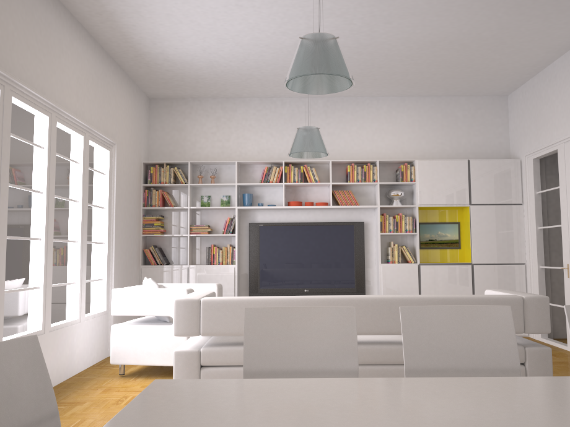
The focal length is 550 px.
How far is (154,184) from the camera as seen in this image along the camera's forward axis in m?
7.77

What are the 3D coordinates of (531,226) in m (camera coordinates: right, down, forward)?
(3.33, 0.18, 7.39)

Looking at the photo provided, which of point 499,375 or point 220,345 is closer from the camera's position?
point 499,375

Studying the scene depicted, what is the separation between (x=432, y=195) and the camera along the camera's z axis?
302 inches

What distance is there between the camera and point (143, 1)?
5083 mm

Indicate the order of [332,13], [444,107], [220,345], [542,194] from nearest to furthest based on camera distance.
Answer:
[220,345], [332,13], [542,194], [444,107]

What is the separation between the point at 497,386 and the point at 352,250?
6.10m

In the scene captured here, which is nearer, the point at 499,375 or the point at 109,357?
the point at 499,375

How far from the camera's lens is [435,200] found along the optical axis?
25.2ft

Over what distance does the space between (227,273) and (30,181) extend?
11.5ft

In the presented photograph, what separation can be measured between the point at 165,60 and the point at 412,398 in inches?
230

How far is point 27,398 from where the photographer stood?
147cm

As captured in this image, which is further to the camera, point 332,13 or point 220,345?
point 332,13

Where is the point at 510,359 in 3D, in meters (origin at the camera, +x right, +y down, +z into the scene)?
(0.93, 0.60, 2.25)

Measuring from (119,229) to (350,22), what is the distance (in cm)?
366

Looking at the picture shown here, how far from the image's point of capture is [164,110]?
823 cm

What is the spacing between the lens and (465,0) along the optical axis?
5.07 metres

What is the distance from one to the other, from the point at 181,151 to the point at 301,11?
3.50 metres

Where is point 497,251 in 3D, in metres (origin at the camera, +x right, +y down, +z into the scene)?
(2.95, 0.53, 7.61)

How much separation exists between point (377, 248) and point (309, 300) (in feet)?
13.5

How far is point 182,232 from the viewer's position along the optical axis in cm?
800

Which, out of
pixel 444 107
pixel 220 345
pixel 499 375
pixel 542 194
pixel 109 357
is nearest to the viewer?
pixel 499 375

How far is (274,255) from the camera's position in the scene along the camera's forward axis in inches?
310
